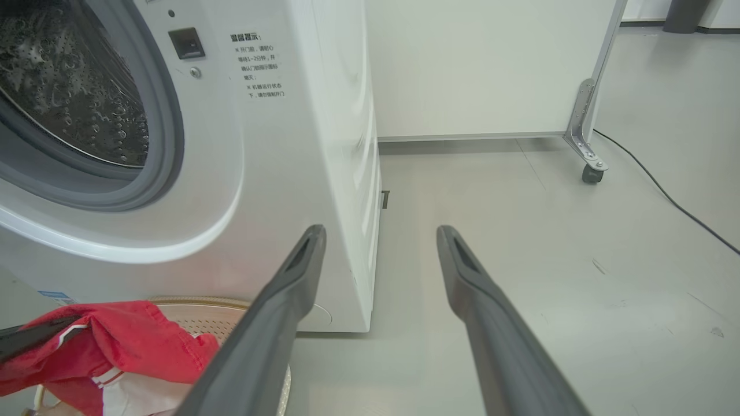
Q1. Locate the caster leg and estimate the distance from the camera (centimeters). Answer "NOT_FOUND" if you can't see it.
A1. (588,171), 72.1 centimeters

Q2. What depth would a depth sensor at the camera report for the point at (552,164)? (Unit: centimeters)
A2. 82.5

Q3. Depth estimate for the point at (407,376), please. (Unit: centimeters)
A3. 43.4

